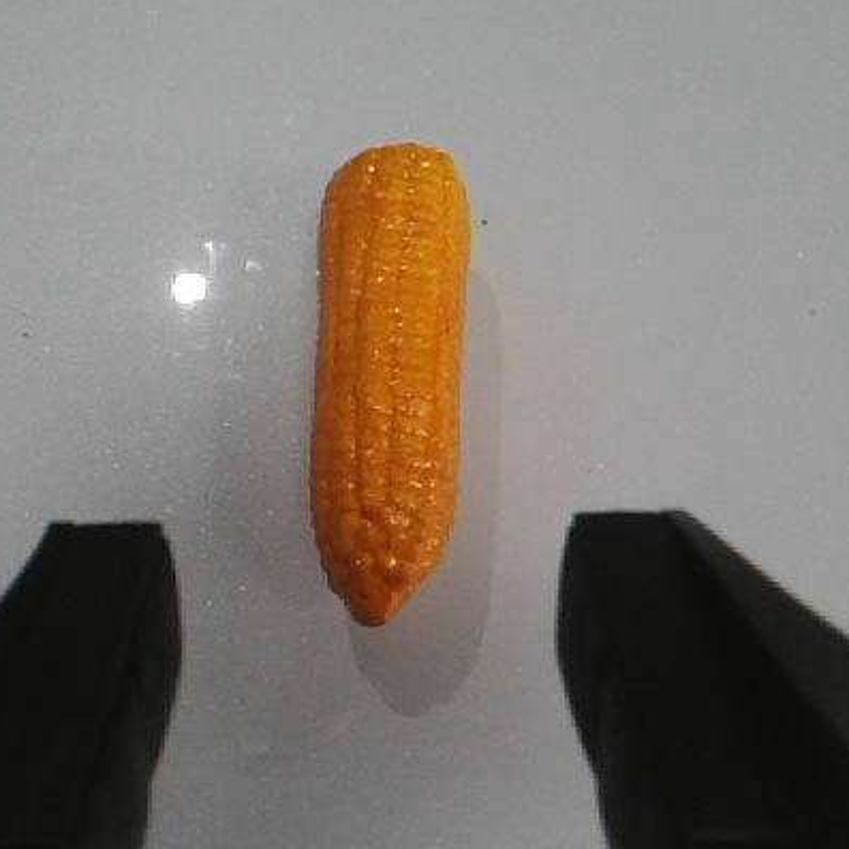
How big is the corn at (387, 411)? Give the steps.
Real span ~ 13.2 cm
Edge pixels: (380, 623), (398, 147)
Span in pixels = sqrt((398 - 380)**2 + (623 - 147)**2) = 476 px
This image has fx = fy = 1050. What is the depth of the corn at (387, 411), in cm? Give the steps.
Depth = focal length * real span / span in pixels = 1050 * 13.2 / 476 = 29.1 cm
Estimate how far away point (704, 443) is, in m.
0.298
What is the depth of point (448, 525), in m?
0.267
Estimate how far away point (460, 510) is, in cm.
29.2
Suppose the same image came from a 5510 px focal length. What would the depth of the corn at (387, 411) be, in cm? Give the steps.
Depth = focal length * real span / span in pixels = 5510 * 13.2 / 476 = 152.8 cm
